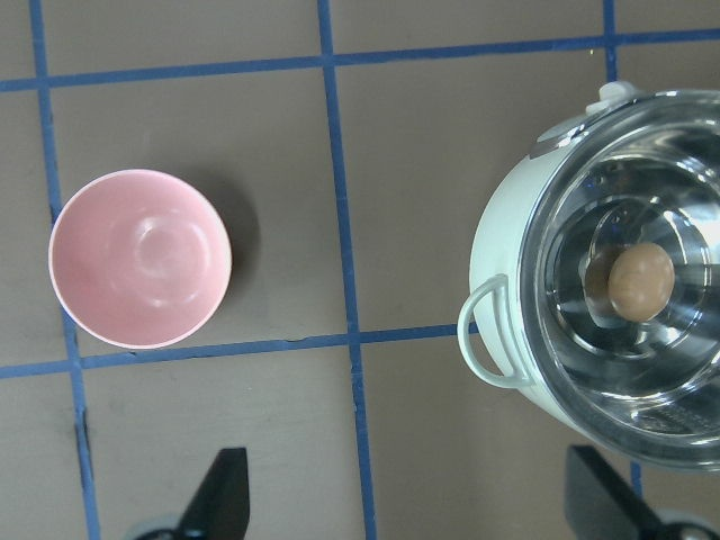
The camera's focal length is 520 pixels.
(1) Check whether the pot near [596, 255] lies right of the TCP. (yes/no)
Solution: yes
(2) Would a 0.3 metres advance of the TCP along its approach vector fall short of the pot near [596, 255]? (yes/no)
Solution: no
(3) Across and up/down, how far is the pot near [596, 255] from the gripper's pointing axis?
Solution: 0.170 metres right, 0.044 metres up
